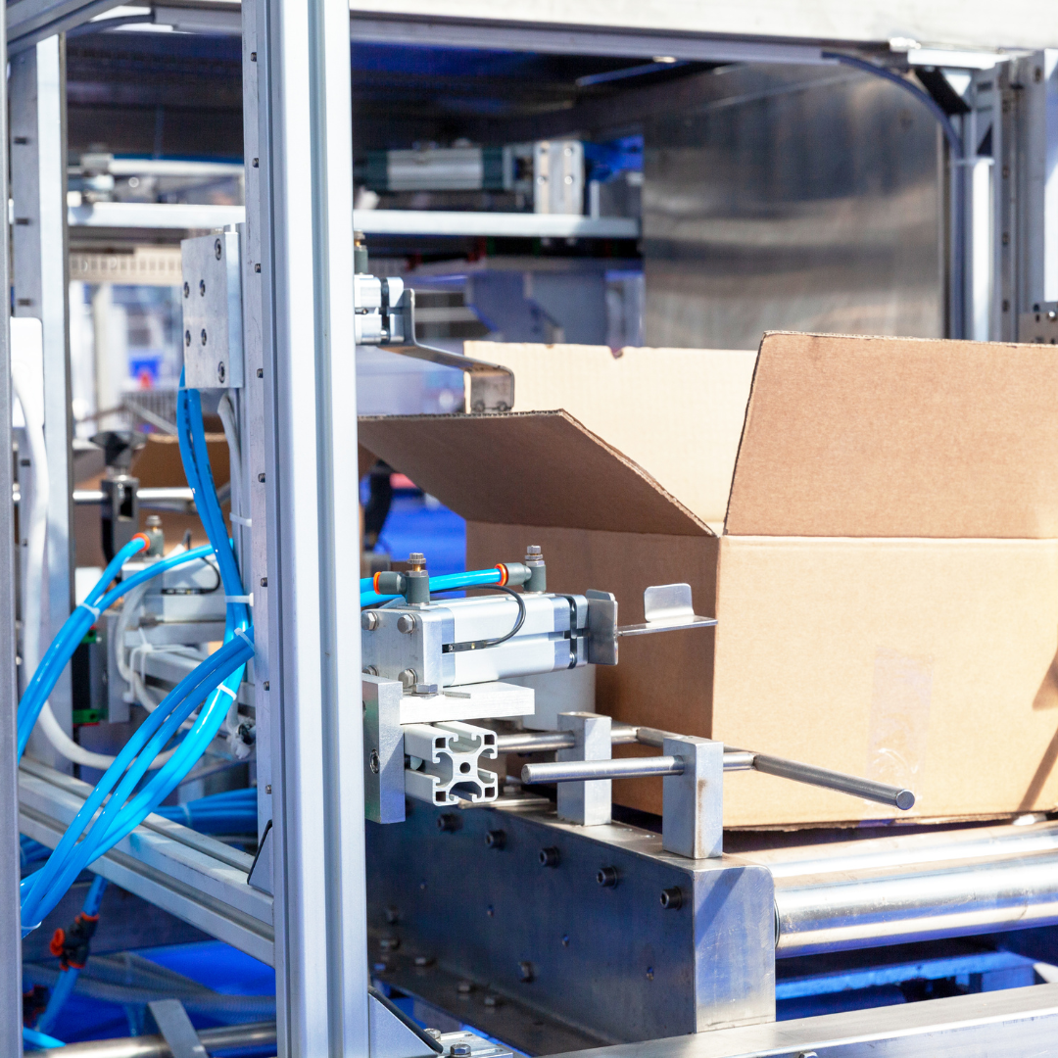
[request] Looking at the aluminum t-slot profile at column 450, row 763, how wide is it?
[reply] 0.04 meters
[request] I want to know how far the blue pneumatic hose at column 71, row 970 is from the camera.
A) 0.91 meters B) 2.17 meters C) 1.40 meters
[reply] C
[request] I want to know how far the vertical aluminum post at column 52, row 315 is from the camera.
A) 1.41 meters B) 2.22 meters C) 0.90 meters D) 3.48 meters
[reply] A
